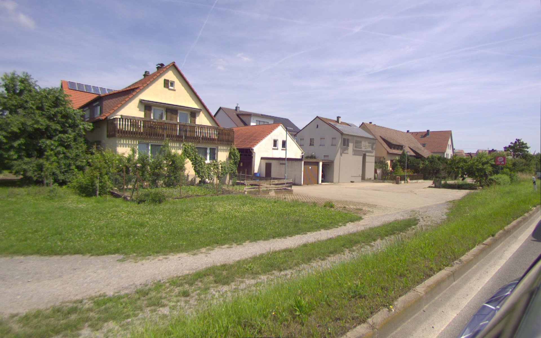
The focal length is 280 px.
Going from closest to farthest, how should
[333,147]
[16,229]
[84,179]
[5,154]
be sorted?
[16,229] → [84,179] → [5,154] → [333,147]

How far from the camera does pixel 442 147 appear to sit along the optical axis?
75.9m

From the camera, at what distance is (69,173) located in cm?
1734

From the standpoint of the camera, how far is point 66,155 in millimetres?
17504

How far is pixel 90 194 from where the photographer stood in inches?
517

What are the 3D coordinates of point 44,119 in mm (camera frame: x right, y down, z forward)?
(-13709, -2765, 17263)

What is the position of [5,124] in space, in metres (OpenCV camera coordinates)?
(-15.50, -2.36, 16.56)

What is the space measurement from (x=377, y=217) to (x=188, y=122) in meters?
17.5

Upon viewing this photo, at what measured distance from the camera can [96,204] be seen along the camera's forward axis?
11140mm

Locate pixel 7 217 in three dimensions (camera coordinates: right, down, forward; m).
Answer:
(-7.57, 1.47, 8.17)

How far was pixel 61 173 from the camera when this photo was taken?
56.9 ft

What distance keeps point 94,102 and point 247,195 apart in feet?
52.1

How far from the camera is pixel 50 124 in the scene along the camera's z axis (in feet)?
56.2

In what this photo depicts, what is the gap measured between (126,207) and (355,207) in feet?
31.3

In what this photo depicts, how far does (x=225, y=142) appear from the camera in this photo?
23.0 meters

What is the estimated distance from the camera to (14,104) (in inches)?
665

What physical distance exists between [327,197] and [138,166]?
11.6m

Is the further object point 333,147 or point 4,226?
point 333,147

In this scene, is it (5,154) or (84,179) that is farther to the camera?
(5,154)

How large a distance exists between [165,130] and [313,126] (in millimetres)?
29990

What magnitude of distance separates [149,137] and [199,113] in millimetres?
5913

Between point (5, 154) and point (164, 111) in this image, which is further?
point (164, 111)

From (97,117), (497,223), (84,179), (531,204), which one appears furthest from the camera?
(97,117)
